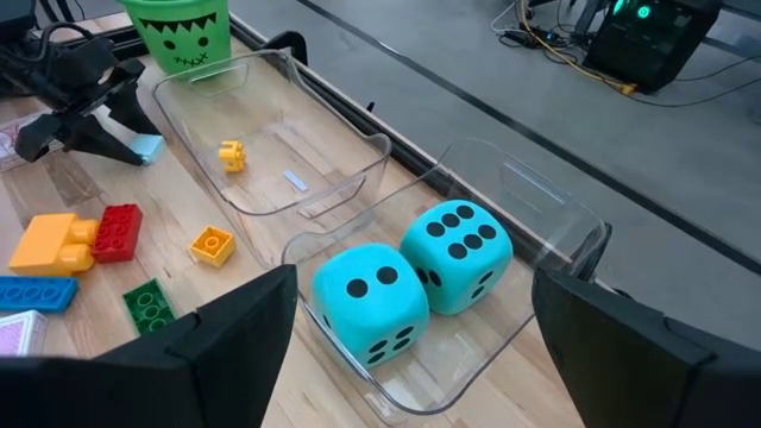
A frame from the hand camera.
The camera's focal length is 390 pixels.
Is the long blue brick at 30,293 to your left, gripper-wise?
Answer: yes
With depth held fixed, what translation aligns the gripper with the green brick at 149,308? Reply in plain English.
Answer: It needs 0.224 meters to the left and 0.148 meters down.
Vertically, in the gripper's view, how far is the long blue brick at 30,293 from the jaws' center line? Reply in plain English.
Answer: Nudge it 0.141 meters down.
I need to line up with the yellow block at 54,255. How far sideways? Reply in plain English.
Answer: I'd say 0.327 meters to the left.
Is the gripper going to be short of the yellow block at 54,255 even after moving 0.1 meters in the direction it points?
Answer: yes
remaining gripper advance to the long blue brick at 30,293? Reply in plain English.
Answer: Around 0.217 meters to go.
How far forward, along the gripper's axis, is the green brick at 149,308 from the tips of the jaws? Reply in plain English.
Answer: 0.203 meters from the fingertips.
